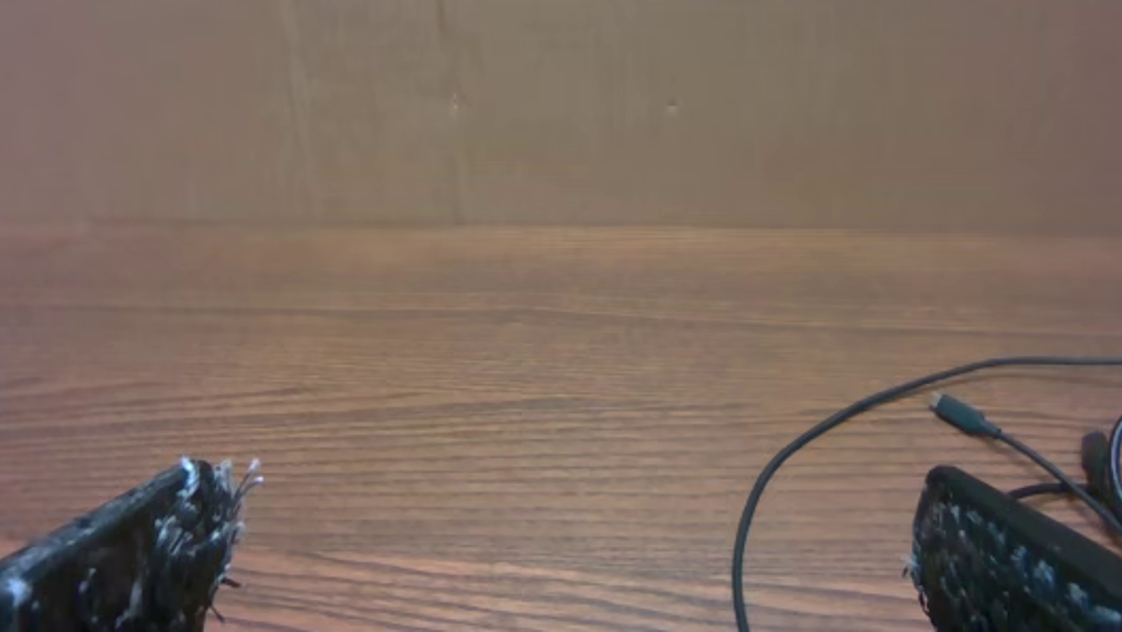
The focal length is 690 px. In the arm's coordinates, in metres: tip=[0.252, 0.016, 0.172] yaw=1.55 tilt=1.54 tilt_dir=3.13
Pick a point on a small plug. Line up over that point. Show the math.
Small plug: pixel (955, 410)
Going straight down, the gripper lands: below the picture
Offset right in the picture: about 0.199 m
Offset up in the picture: about 0.233 m
Picture right, in the arm's axes = (cos(yaw), sin(yaw)) = (cos(1.55), sin(1.55)) = (0.021, 1.000)
Picture up, in the arm's axes = (-sin(yaw), cos(yaw)) = (-1.000, 0.021)
Move = offset right * picture right + offset up * picture up = 0.199 * (0.021, 1.000) + 0.233 * (-1.000, 0.021) = (-0.229, 0.204) m
Target = tip + move = (0.252, 0.016) + (-0.229, 0.204) = (0.023, 0.220) m
Distance to move = sqrt((-0.229)^2 + 0.204^2) = 0.307 m
Lined up to begin with (within 0.02 m)? 0.307 >= 0.02, so no
